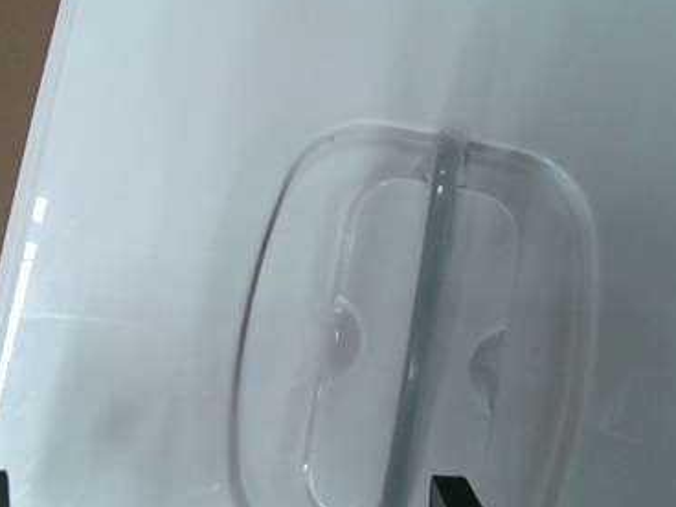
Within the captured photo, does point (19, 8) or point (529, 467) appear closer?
point (529, 467)

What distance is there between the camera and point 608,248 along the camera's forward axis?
0.22 m

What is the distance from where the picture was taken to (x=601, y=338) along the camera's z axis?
0.21m

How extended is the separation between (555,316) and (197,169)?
111 mm

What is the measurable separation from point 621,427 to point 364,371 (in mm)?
76

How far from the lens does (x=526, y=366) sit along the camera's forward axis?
0.692ft

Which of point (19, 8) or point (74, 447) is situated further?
point (19, 8)

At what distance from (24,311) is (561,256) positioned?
0.505ft

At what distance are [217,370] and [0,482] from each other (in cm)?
6.9

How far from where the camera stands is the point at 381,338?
0.674 ft

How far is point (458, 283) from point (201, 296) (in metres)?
0.07

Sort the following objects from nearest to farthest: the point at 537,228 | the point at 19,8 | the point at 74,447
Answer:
1. the point at 74,447
2. the point at 537,228
3. the point at 19,8

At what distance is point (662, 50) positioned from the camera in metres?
0.22

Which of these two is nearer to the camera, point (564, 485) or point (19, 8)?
point (564, 485)

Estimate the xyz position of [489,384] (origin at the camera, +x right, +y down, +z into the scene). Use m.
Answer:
(0.042, 0.037, 0.209)

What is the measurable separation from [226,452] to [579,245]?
0.12 m

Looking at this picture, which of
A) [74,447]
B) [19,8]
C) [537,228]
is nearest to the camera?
[74,447]

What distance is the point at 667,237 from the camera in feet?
0.71

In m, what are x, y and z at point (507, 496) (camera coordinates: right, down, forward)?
(0.047, 0.069, 0.209)

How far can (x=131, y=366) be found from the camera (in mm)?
196

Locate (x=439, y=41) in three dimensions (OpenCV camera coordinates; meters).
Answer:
(0.030, -0.063, 0.213)

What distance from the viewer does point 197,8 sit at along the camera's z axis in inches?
8.06

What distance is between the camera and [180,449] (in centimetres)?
19.7
